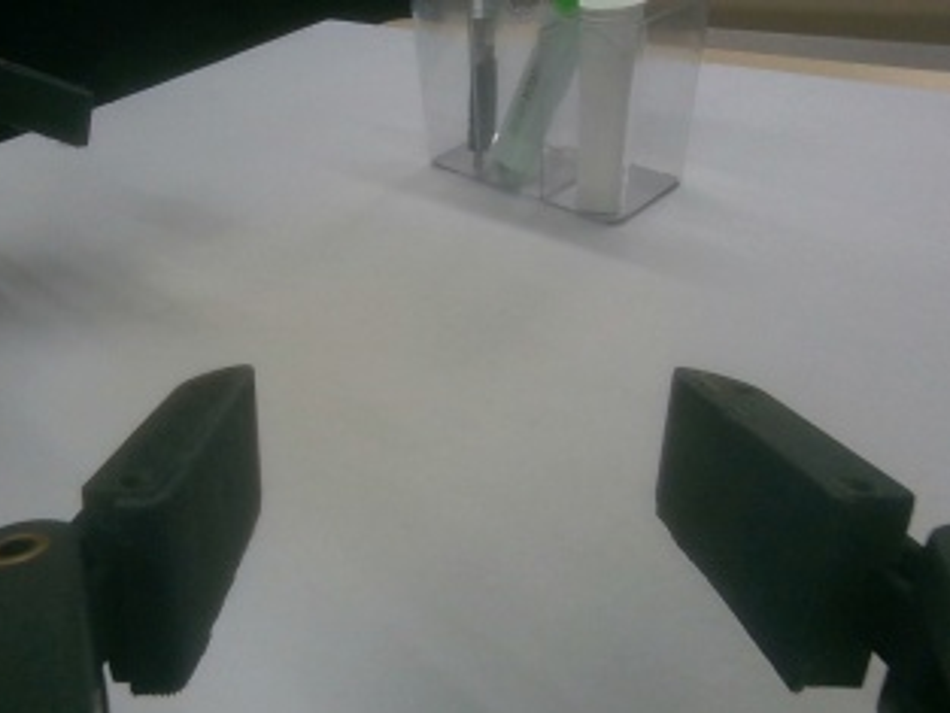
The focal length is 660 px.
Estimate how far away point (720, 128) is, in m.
0.365
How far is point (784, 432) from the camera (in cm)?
7.8
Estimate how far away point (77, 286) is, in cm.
32.1
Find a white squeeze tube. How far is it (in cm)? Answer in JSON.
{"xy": [608, 113], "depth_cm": 27.1}
